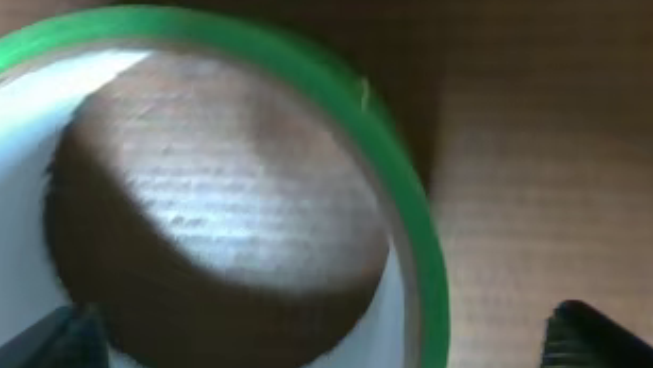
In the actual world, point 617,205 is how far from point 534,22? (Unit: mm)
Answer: approximately 42 mm
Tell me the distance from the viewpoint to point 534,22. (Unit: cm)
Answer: approximately 13.6 cm
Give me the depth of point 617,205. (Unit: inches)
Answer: approximately 5.7 in
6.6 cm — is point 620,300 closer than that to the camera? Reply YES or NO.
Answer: NO
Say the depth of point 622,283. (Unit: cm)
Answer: approximately 14.8 cm
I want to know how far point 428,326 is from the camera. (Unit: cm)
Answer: approximately 9.9 cm
